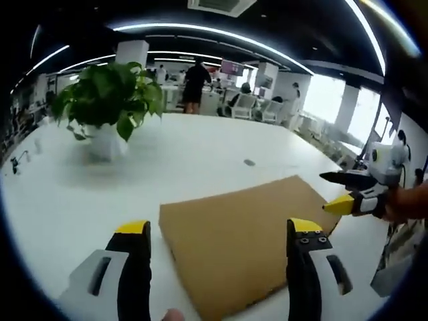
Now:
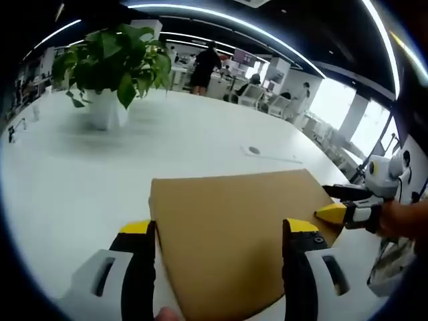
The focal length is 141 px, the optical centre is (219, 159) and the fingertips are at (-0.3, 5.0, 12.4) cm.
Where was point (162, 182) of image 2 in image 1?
[169, 206]
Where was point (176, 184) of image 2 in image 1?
[180, 208]
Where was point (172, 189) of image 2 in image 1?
[177, 212]
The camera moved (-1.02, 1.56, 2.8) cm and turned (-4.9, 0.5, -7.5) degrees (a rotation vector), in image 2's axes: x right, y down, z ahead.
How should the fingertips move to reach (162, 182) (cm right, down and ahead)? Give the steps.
Same point in image 1: (169, 206)
Lens distortion: small
With the camera's turn undone = (169, 206) rotated by (4.9, -0.5, 7.5) degrees = (164, 186)
Disparity in y = 186 - 182 = 4 px, too small to triangulate
Estimated depth ≈ 13.9 cm
Right of the camera ≈ -6.0 cm
Down from the camera ≈ 2.4 cm
Offset = (right, down, depth) - fingertips = (-6.0, 2.4, 13.9) - (-0.3, 5.0, 12.4) = (-5.7, -2.6, 1.5) cm
Between the fingers? no
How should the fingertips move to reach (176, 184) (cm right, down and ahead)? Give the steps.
Same point in image 1: (180, 208)
Lens distortion: small
With the camera's turn undone = (180, 208) rotated by (4.9, -0.5, 7.5) degrees = (174, 190)
Disparity in y = 190 - 184 = 6 px, too small to triangulate
Estimated depth ≈ 14.2 cm
Right of the camera ≈ -4.5 cm
Down from the camera ≈ 2.7 cm
Offset = (right, down, depth) - fingertips = (-4.5, 2.7, 14.2) - (-0.3, 5.0, 12.4) = (-4.2, -2.3, 1.8) cm
Between the fingers? no
